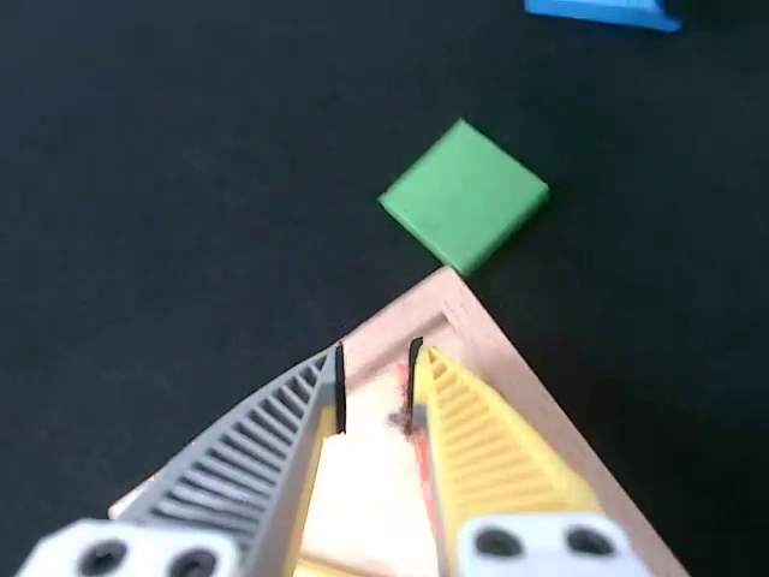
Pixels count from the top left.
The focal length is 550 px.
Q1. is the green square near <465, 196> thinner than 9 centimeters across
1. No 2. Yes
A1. 2

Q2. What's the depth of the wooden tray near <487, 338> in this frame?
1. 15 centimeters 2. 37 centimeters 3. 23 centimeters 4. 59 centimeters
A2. 1

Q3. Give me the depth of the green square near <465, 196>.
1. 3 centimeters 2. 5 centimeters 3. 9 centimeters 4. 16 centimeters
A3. 4

